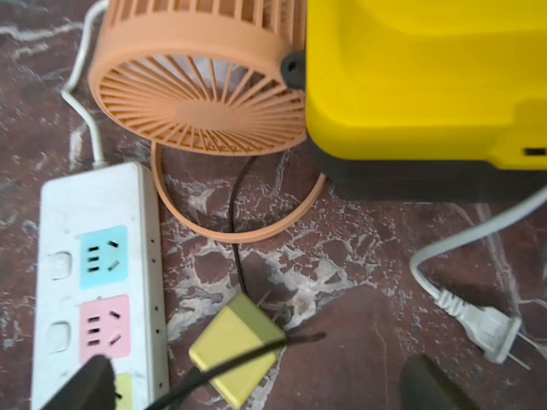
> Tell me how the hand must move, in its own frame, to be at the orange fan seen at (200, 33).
left: 2.5 centimeters, then up: 6.2 centimeters, then forward: 10.3 centimeters
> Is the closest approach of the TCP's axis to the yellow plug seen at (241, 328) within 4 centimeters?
no
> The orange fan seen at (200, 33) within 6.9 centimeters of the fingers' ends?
no
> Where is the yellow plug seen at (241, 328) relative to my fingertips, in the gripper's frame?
left: 1.1 centimeters, then down: 10.1 centimeters, then forward: 10.1 centimeters
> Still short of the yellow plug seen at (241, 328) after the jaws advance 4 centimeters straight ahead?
yes
